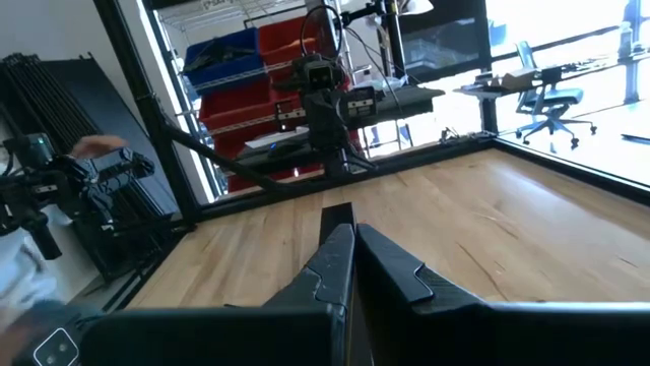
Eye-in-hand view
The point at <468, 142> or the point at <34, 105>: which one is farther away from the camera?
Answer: point at <34, 105>
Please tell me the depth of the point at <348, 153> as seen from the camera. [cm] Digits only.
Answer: 75
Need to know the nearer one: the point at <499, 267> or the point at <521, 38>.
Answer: point at <499, 267>
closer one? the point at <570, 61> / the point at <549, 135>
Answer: point at <570, 61>
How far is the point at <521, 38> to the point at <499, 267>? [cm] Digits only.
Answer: 317
